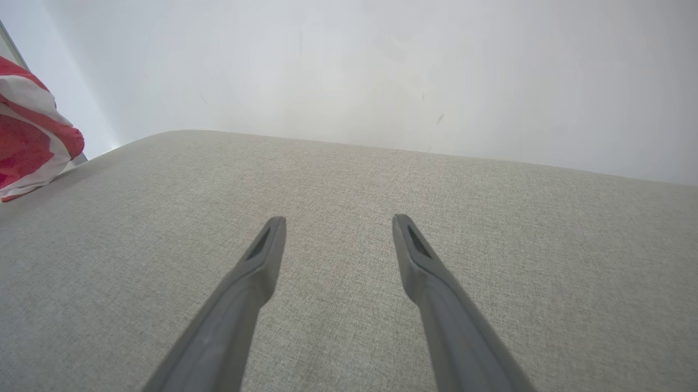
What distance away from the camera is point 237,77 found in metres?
0.578

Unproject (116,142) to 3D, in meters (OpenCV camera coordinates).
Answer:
(-0.831, -0.256, 0.934)

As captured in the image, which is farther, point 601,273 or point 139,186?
point 139,186

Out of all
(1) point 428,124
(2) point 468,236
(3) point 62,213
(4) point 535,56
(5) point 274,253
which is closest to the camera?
(5) point 274,253

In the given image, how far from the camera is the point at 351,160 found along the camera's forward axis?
320mm

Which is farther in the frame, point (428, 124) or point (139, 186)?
point (428, 124)

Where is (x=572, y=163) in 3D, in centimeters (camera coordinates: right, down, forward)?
(35.1, -8.0, 41.0)

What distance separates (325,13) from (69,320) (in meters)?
0.511

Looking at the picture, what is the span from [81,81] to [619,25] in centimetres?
132.9

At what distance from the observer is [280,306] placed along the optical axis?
16.1 cm

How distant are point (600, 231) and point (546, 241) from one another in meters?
0.047

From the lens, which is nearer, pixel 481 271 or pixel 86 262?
pixel 481 271

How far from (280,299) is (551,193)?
0.248 m

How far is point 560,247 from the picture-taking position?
0.584ft

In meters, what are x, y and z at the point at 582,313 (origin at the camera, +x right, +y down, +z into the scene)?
(0.127, 0.054, 0.140)

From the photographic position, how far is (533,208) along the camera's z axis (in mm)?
217

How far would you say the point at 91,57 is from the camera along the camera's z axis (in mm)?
742

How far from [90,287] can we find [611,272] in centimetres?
35.5

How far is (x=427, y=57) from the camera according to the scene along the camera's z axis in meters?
0.416

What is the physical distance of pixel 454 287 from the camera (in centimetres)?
7.6

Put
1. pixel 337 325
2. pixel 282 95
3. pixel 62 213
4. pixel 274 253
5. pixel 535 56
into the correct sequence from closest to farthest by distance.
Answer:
pixel 274 253, pixel 337 325, pixel 62 213, pixel 535 56, pixel 282 95

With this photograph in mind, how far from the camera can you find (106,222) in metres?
0.250

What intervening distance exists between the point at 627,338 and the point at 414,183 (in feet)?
0.596
